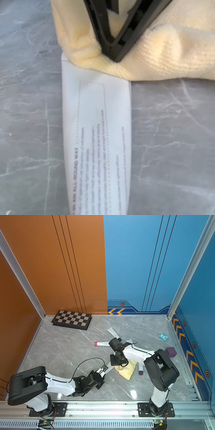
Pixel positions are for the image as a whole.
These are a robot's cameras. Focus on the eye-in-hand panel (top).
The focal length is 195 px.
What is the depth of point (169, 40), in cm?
10.8
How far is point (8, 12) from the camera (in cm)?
18.6
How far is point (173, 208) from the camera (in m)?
0.100
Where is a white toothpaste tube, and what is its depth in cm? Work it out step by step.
Pixel: (96, 145)
Edge pixels: (66, 176), (130, 174)
Span in pixels = sqrt((130 - 66)^2 + (176 - 174)^2) = 64 px
Physical span: about 3.5 cm
Depth = focal length * physical span / span in pixels = 195 * 3.5 / 64 = 10.7 cm
